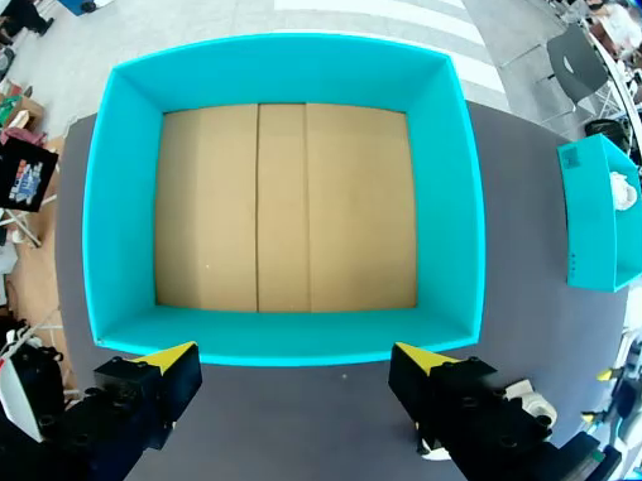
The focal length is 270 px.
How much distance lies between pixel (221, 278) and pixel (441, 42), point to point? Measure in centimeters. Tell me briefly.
Pixel (441, 42) lies at a distance from pixel (221, 278) of about 173.1 cm.
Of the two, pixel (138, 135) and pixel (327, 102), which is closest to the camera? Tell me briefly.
Weighing pixel (138, 135) against pixel (327, 102) for camera distance, the nearer is pixel (138, 135).
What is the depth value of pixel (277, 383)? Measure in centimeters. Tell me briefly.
Along the camera's viewing axis, pixel (277, 383) is 33.0 cm out.
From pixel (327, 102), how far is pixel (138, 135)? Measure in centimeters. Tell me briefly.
Taking depth into account, pixel (327, 102) and pixel (138, 135) are 25.5 cm apart.
